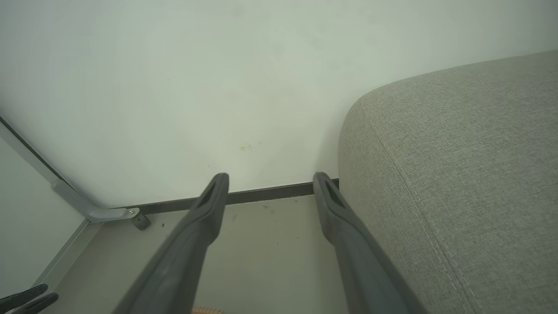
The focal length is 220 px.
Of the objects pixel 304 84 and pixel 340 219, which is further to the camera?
pixel 304 84

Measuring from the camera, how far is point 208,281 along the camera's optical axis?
550 mm

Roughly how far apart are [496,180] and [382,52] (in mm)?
337

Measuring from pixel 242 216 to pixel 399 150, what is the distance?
53.7 centimetres

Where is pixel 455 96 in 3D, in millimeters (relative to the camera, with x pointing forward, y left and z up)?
(263, -224, 97)

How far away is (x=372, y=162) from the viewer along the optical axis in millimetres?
278

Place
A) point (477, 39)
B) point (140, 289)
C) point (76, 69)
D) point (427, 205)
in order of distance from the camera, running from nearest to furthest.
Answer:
point (140, 289)
point (427, 205)
point (477, 39)
point (76, 69)

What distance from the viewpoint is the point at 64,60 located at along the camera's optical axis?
45.0cm

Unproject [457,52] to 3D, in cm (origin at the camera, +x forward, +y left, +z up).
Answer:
(39.1, -34.0, 23.0)

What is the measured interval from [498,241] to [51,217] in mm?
1029

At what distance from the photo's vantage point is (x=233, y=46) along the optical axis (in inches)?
16.42

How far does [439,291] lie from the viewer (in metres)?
0.15

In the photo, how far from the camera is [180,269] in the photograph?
0.209 feet

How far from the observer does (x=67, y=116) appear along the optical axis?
54.5 centimetres

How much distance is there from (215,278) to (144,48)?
0.56 metres

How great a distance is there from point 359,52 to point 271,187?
1.405 feet

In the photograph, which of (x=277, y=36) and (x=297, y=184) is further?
(x=297, y=184)

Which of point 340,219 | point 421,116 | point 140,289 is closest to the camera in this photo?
point 140,289

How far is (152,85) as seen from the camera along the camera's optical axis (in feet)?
1.58

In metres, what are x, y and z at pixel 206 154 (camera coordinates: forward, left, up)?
(0.605, 0.208, 0.052)

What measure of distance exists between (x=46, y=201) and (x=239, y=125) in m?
0.69

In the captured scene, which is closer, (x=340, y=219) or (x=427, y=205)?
(x=340, y=219)

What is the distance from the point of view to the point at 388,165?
24.9 cm
